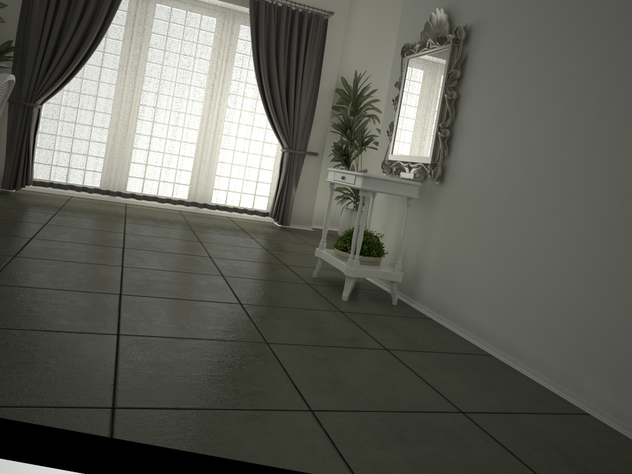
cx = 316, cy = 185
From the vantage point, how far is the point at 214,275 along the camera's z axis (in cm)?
347

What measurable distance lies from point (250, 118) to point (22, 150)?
2419 millimetres

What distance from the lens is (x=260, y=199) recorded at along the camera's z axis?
6.61 meters

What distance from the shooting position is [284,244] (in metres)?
5.33

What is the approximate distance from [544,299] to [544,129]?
2.69ft

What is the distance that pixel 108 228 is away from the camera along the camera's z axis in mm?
4519

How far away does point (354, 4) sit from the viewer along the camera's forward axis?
7139 mm

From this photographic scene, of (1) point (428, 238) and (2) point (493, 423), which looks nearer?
(2) point (493, 423)

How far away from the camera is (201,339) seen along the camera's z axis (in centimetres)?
228

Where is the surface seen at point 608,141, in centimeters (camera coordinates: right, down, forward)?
(125, -19, 232)

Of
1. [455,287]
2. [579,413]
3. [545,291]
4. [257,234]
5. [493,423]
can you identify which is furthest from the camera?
[257,234]

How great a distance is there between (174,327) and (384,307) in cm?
147

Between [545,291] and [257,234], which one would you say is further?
[257,234]

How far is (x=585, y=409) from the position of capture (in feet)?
7.23

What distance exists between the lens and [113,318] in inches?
92.5

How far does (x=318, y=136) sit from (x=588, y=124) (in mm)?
4554

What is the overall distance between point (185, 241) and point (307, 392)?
111 inches

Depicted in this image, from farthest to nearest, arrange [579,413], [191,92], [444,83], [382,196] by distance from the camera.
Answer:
[191,92]
[382,196]
[444,83]
[579,413]

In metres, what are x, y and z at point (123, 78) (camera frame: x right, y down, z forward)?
(-2.11, -1.17, 5.96)

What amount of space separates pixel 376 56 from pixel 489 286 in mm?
4948

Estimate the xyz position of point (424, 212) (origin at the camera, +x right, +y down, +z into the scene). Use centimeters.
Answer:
(72, 18, 364)

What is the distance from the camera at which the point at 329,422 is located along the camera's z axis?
172cm

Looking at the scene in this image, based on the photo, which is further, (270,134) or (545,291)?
(270,134)
